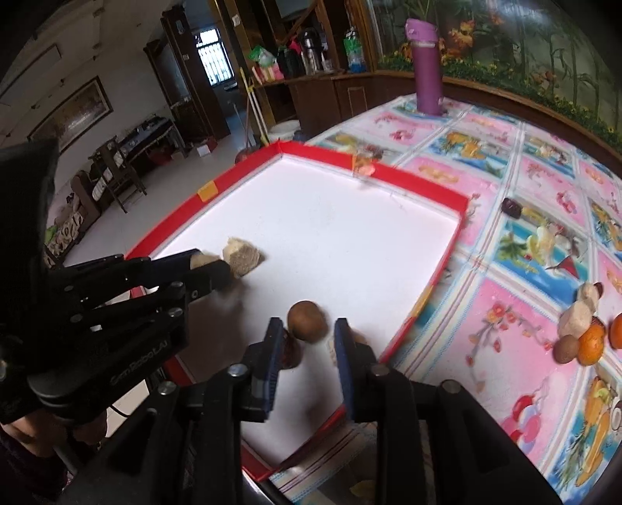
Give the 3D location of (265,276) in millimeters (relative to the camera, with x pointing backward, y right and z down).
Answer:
(-194, -34, 11)

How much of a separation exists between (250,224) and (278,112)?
2060mm

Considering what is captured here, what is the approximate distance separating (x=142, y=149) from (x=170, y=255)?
360.0 centimetres

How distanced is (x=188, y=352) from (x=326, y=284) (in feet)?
0.398

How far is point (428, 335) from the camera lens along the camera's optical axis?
14.1 centimetres

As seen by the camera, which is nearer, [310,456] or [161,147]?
[310,456]

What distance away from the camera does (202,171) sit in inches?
94.71

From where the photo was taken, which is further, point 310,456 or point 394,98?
point 394,98

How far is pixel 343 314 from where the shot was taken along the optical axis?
0.528ft

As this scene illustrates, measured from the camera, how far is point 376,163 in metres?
0.228

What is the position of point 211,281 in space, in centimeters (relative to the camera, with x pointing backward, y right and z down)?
(-14.3, -6.1, 1.2)

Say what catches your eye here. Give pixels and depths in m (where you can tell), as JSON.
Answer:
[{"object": "purple bottle", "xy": [428, 66]}, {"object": "red-rimmed white tray", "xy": [432, 194], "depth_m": 0.203}, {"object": "dark fruit", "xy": [511, 207]}, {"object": "brown round fruit", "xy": [307, 321], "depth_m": 0.141}]

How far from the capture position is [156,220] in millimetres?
1944

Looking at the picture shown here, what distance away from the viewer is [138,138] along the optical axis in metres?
2.462

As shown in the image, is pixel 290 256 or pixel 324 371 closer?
pixel 324 371

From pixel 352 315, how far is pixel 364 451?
9.2 centimetres

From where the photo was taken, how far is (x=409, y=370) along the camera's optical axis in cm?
13.1

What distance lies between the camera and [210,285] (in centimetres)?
14.2
